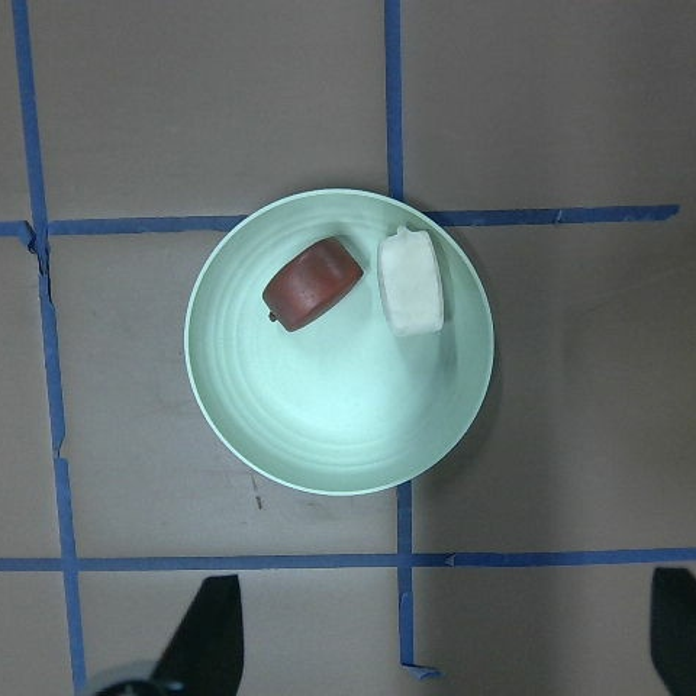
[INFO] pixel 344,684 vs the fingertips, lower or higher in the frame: lower
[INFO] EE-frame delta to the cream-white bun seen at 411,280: 0.1 inches to the left, 2.8 inches up, 10.0 inches forward
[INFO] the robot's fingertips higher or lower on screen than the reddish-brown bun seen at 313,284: lower
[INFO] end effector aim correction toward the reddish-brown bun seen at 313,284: 2.4 inches to the left, 2.7 inches up
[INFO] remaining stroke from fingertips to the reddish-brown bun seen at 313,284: 10.2 inches
